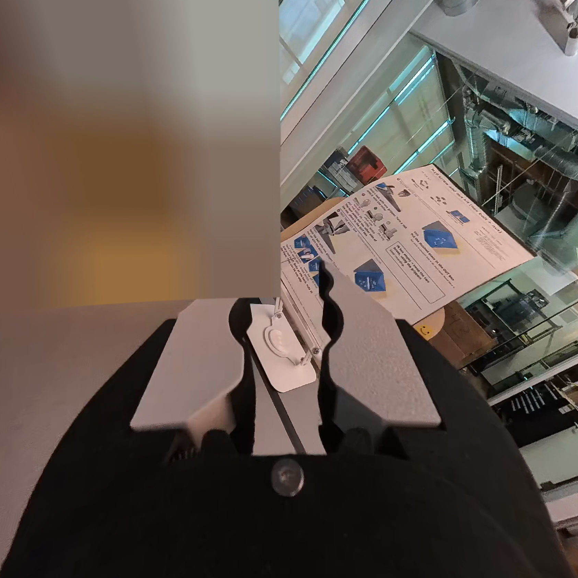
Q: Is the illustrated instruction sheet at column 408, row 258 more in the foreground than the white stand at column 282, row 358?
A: Yes.
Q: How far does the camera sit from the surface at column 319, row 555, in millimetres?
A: 42 mm.
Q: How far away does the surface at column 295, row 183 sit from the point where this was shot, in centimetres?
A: 371 cm.
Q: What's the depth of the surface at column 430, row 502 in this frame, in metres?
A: 0.05 m.
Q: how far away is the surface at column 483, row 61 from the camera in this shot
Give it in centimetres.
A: 237 cm.
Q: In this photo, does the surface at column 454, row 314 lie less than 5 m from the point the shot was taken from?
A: Yes.
